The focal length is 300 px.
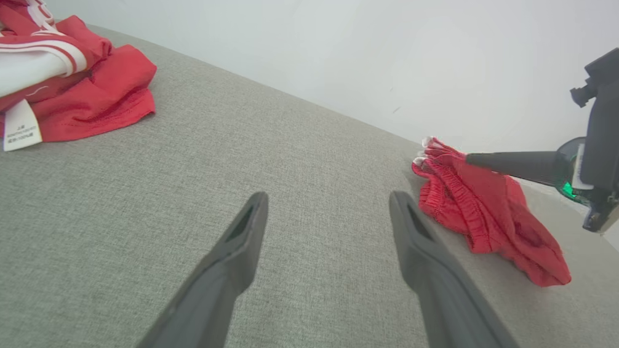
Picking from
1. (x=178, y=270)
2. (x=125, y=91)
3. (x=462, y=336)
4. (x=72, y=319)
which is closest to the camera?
(x=462, y=336)

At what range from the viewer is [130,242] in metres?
0.192

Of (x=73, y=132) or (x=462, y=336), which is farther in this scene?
(x=73, y=132)

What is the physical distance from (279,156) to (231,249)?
0.229 metres

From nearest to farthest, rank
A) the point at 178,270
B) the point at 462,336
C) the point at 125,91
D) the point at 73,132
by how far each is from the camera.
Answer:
the point at 462,336, the point at 178,270, the point at 73,132, the point at 125,91

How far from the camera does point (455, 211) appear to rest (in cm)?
30.0

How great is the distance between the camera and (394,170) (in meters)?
0.372

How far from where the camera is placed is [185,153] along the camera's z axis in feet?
0.869

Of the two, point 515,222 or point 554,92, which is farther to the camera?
point 554,92

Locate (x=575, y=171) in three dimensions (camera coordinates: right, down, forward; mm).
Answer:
(193, -3, 203)

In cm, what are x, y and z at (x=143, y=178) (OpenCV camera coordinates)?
(-12.5, 0.4, 23.0)

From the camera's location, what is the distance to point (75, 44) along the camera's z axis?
23.5 cm

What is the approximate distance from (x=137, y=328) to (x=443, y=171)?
30.3 centimetres

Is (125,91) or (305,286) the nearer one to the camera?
(305,286)

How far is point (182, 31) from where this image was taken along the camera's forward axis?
592mm

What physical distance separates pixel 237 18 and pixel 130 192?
0.471 m

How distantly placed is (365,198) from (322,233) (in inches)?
2.97

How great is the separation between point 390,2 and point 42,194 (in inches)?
23.17

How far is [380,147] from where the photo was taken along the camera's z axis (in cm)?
41.8

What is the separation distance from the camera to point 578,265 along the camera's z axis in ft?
1.185

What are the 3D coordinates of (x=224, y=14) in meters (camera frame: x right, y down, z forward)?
(-0.156, -0.296, 0.576)

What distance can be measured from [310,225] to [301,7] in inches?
18.64

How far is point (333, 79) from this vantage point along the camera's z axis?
0.635m
